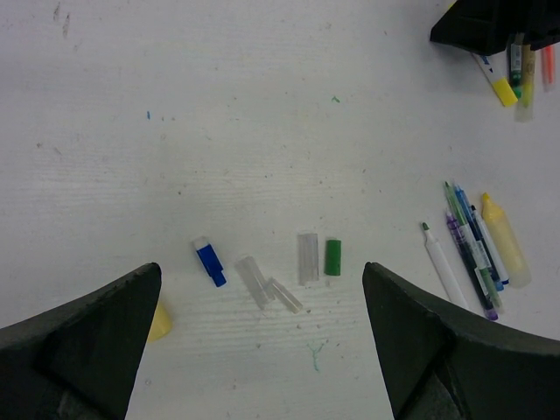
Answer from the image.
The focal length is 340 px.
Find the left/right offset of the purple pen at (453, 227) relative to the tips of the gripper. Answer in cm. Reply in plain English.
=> The arm's lateral step to align the jaws with the purple pen at (453, 227) is 17.4 centimetres right.
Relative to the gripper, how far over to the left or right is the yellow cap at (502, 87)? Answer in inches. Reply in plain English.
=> Lining my fingers up with the yellow cap at (502, 87) takes a sideways move of 9.4 inches right.
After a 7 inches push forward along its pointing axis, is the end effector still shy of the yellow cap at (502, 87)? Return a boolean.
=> True
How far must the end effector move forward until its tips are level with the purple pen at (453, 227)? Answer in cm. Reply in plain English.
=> Along the tool axis, the purple pen at (453, 227) sits beyond the tool tip by 12.9 centimetres.
